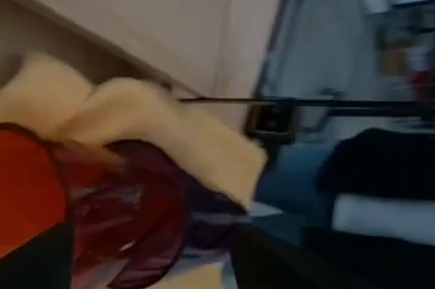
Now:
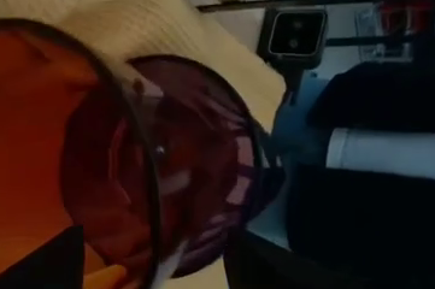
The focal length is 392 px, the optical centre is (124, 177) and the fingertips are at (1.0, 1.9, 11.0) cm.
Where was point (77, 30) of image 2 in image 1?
[75, 125]
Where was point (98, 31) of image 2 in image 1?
[90, 125]
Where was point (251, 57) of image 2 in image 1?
[233, 135]
